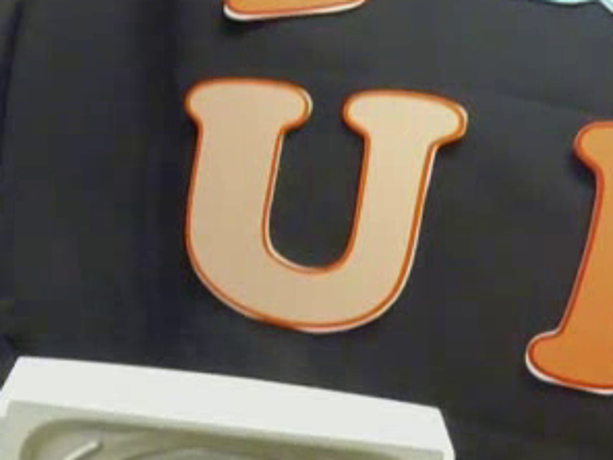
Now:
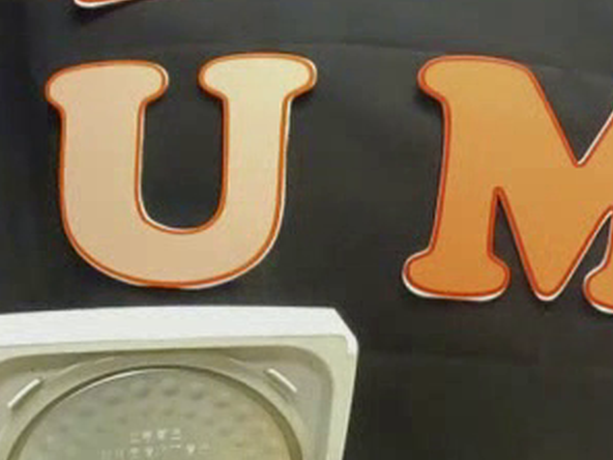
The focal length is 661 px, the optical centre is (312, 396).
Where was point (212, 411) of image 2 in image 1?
out of view
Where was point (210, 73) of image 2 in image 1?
[355, 107]
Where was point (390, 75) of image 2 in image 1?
[545, 134]
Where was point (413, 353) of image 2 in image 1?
[522, 435]
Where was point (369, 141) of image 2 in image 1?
[514, 204]
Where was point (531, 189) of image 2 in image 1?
out of view
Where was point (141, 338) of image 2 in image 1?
[214, 422]
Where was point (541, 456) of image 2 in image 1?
out of view
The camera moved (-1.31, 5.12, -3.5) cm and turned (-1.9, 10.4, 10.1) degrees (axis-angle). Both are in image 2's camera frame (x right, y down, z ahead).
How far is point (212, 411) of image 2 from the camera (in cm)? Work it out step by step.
Same point in image 1: out of view, so can't triangulate
Estimated depth: about 39.1 cm
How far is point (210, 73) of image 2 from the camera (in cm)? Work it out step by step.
Same point in image 1: (355, 107)
Lens distortion: too large to triangulate
Estimated depth: about 66.9 cm
